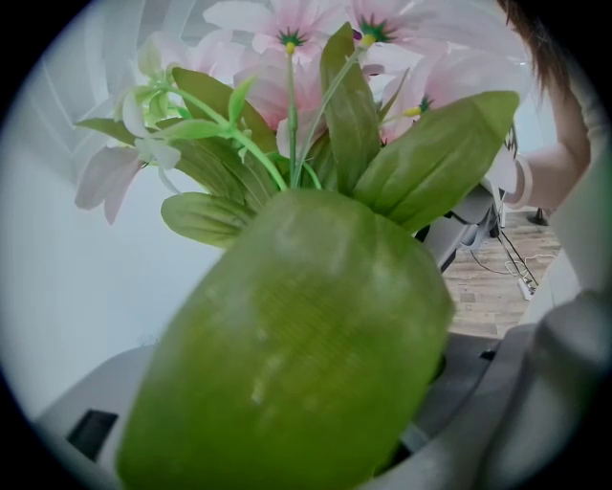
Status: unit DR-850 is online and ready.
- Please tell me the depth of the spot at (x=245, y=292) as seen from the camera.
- 7.0cm.
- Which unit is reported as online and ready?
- The unit reported as online and ready is DR-850.
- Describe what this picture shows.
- A close view of pale pink flowers with large green leaves, with part of a person, some cables and a wood-look floor behind them.
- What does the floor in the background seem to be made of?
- Wood or wood-look planks
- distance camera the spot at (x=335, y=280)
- 7.5cm.
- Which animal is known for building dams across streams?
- The beaver is known for building dams across streams.
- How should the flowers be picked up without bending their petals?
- Grip them gently by the stems and keep the petals clear of any pressure.
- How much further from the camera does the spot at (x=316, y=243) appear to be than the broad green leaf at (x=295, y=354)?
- 2.8cm.
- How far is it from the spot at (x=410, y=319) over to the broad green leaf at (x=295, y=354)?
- 6.3cm.
